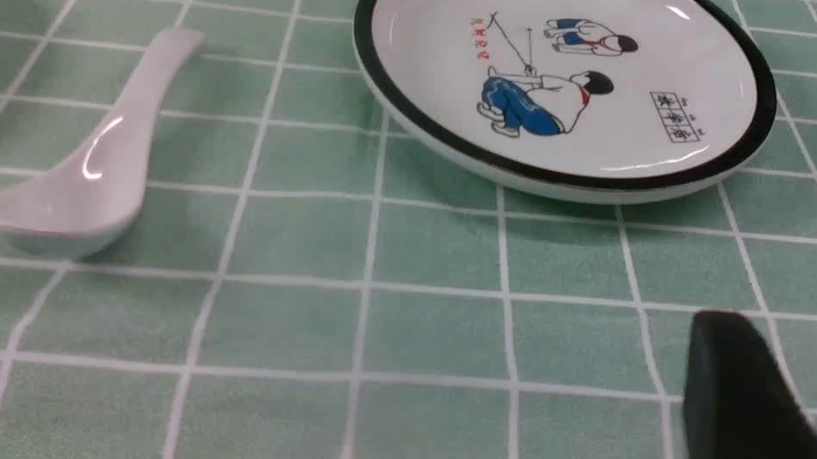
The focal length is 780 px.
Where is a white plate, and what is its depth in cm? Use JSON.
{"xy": [435, 10], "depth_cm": 38.2}
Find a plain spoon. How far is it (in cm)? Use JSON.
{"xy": [98, 166], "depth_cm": 28.0}
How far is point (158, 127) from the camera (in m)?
0.307
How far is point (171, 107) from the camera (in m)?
0.316
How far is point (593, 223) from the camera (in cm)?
31.0
